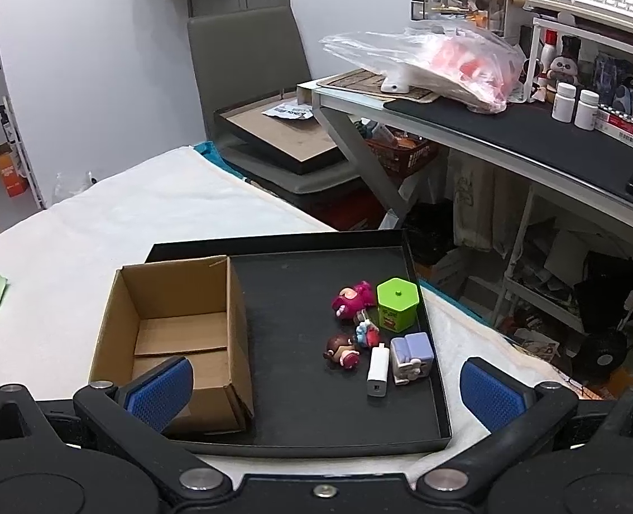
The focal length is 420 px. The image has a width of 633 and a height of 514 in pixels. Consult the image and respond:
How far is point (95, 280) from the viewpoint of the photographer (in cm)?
62.7

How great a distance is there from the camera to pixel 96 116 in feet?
5.23

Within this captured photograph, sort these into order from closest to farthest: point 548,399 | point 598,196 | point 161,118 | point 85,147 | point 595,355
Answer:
point 548,399 → point 598,196 → point 595,355 → point 85,147 → point 161,118

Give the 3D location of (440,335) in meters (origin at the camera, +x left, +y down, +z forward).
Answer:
(-0.155, 0.098, 0.499)

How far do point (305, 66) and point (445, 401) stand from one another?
1.14m

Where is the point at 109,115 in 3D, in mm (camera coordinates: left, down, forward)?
(934, -635, 1634)

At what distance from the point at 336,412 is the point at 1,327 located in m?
0.57

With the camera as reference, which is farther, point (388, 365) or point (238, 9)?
point (238, 9)

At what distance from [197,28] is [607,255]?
3.821 feet

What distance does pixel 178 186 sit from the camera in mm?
862

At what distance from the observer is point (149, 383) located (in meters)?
0.10

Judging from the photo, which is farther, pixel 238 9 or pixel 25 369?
pixel 238 9

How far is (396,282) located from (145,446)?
0.47 meters

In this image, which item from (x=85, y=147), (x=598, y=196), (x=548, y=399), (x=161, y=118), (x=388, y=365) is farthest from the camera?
(x=161, y=118)

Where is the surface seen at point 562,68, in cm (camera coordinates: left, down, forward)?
(-40.1, -31.0, 54.2)

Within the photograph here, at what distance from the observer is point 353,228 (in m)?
1.07

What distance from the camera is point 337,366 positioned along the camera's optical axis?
481 mm

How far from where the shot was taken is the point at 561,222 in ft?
2.76

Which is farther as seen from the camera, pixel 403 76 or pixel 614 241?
pixel 614 241

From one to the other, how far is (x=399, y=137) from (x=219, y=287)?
626 mm

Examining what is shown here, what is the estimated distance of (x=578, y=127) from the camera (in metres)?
0.49

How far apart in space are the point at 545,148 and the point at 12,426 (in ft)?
1.73

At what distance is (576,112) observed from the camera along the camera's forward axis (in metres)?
0.50
